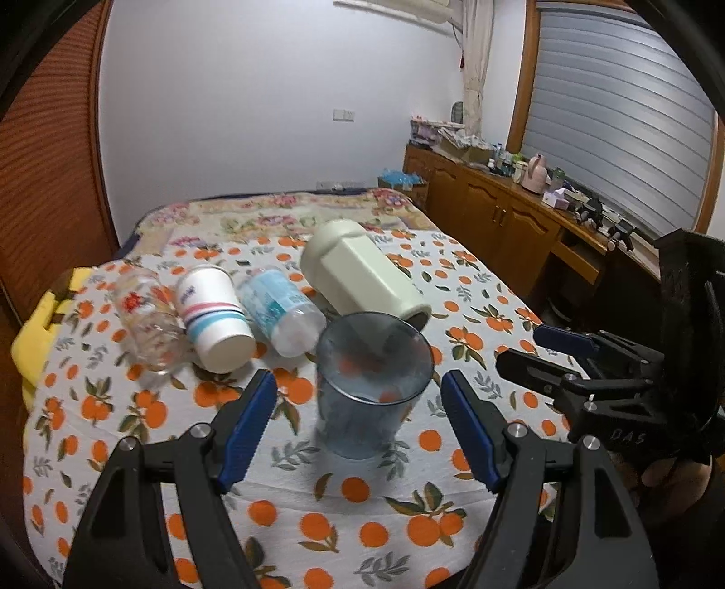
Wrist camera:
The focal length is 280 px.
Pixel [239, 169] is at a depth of 1822 millimeters.
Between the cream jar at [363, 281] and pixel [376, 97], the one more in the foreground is the cream jar at [363, 281].
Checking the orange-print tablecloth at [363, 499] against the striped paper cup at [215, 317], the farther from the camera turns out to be the striped paper cup.
